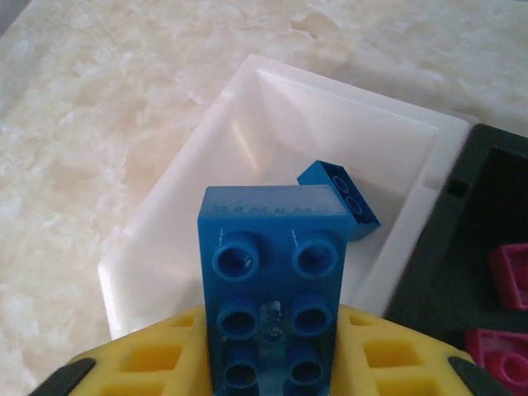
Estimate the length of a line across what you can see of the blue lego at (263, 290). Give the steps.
Real size ~ 3.2 cm
Opposite edges: (205, 290), (339, 290)
Size in pixels = 339 - 205 = 134 px
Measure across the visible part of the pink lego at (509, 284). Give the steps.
Real size ~ 3.3 cm
Opposite edges: (509, 245), (509, 308)
Size in pixels = 308 - 245 = 63 px
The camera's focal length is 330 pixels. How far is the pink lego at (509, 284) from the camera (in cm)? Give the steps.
Depth = focal length * real size / size in pixels = 330 * 3.3 / 63 = 17.3 cm
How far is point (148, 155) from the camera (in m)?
0.274
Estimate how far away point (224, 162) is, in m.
0.192
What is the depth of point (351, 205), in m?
0.195
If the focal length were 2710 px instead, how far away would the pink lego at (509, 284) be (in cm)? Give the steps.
Depth = focal length * real size / size in pixels = 2710 * 3.3 / 63 = 142.0 cm
